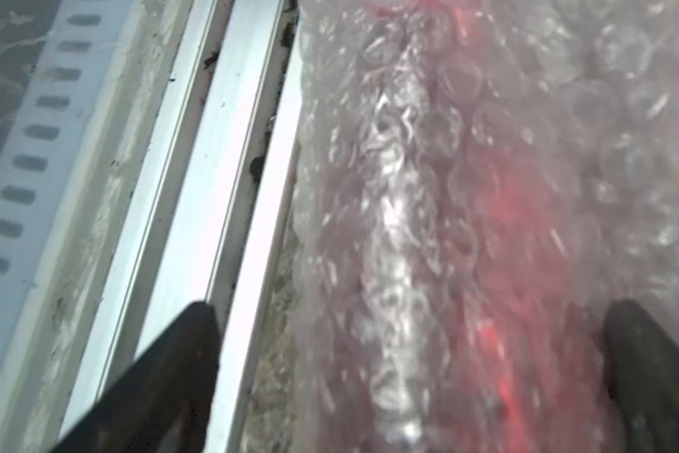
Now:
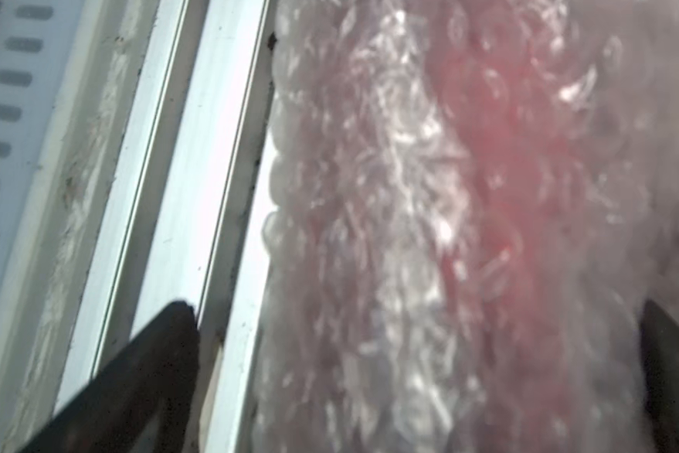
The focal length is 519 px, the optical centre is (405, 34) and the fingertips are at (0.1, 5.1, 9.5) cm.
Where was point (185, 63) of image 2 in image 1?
[173, 186]
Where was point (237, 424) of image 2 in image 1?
out of view
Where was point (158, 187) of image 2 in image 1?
[142, 308]
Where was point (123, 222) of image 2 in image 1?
[106, 342]
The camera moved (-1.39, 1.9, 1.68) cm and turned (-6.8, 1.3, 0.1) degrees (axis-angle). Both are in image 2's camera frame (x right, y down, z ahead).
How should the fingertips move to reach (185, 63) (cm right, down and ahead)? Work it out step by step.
Same point in image 1: (173, 186)
Lens distortion: small, but non-square pixels can throw off triangulation
Estimated depth ≈ 16.2 cm
Right of the camera = (x - centre x) · depth / focal length = (185 - 405) · 16.2 / 519 = -6.9 cm
Down from the camera = (y - centre y) · depth / focal length = (63 - 34) · 16.2 / 519 = 0.9 cm
Offset = (right, down, depth) - fingertips = (-6.9, 0.9, 16.2) - (0.1, 5.1, 9.5) = (-7.0, -4.2, 6.7) cm
If I closed now, would that point be between the fingertips? no
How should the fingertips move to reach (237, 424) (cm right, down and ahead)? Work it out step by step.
Same point in image 1: out of view, so can't triangulate
Estimated depth ≈ 12.8 cm
Right of the camera ≈ -4.2 cm
Down from the camera ≈ 9.0 cm
Offset = (right, down, depth) - fingertips = (-4.2, 9.0, 12.8) - (0.1, 5.1, 9.5) = (-4.3, 3.9, 3.3) cm
If I closed now, would that point be between the fingertips? no
